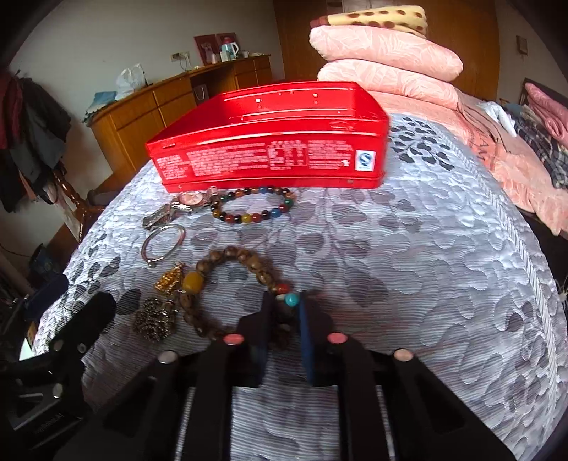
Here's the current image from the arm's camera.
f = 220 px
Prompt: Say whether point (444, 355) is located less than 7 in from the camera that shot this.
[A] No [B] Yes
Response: [B]

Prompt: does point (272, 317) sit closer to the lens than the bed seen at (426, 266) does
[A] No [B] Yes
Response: [B]

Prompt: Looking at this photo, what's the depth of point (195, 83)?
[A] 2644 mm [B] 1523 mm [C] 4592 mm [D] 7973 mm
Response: [B]

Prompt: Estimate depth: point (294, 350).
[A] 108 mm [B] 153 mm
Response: [A]

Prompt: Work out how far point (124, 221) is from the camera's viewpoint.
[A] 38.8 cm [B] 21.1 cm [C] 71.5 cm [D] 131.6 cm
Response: [B]

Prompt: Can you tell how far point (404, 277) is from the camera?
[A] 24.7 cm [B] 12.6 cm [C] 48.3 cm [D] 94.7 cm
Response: [B]

